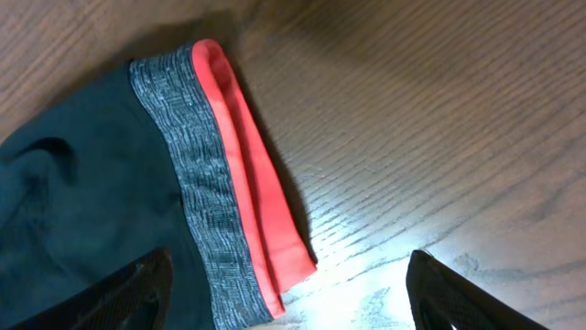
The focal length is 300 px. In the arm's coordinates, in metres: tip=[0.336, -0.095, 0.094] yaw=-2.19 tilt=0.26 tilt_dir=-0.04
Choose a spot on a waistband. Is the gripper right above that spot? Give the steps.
Waistband: pixel (183, 174)
Spot straight below the gripper: (314, 184)
Gap right in the image: about -0.084 m
Gap up in the image: about 0.006 m
Image right, in the arm's axes = (cos(yaw), sin(yaw)) = (cos(-2.19), sin(-2.19)) = (-0.580, -0.814)
Image up, in the arm's axes = (-sin(yaw), cos(yaw)) = (0.814, -0.580)
Move = gap right * image right + gap up * image up = -0.084 * (-0.580, -0.814) + 0.006 * (0.814, -0.580) = (0.054, 0.065) m
Target = tip + move = (0.336, -0.095) + (0.054, 0.065) = (0.390, -0.030) m
Length of the move = sqrt(0.054^2 + 0.065^2) = 0.085 m
Lined up (within 0.02 m)? 0.085 >= 0.02, so no
